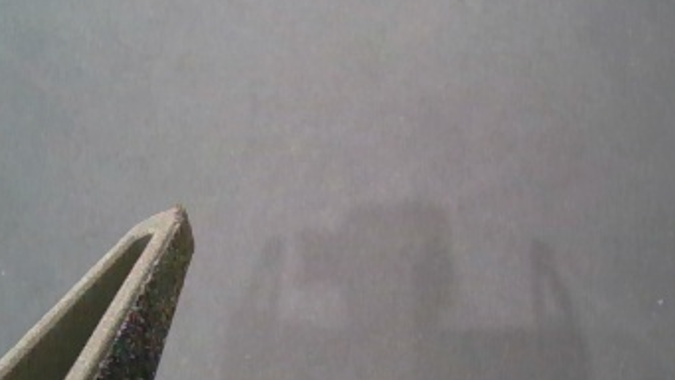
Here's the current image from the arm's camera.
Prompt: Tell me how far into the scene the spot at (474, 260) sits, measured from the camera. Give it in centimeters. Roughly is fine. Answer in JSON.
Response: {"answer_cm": 25}

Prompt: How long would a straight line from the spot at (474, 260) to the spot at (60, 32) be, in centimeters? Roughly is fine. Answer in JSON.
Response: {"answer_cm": 22}

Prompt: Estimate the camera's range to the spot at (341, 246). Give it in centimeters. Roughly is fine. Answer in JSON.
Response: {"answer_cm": 25}

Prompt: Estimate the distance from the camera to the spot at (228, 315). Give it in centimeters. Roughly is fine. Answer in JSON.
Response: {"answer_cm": 24}

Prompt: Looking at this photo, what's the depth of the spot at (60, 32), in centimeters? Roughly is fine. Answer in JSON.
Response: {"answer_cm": 32}

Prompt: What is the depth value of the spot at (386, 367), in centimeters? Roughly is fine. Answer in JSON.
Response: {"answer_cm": 23}

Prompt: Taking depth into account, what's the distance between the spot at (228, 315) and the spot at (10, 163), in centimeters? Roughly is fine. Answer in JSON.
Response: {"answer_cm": 12}

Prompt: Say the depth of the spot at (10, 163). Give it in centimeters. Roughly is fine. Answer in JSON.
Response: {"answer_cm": 28}

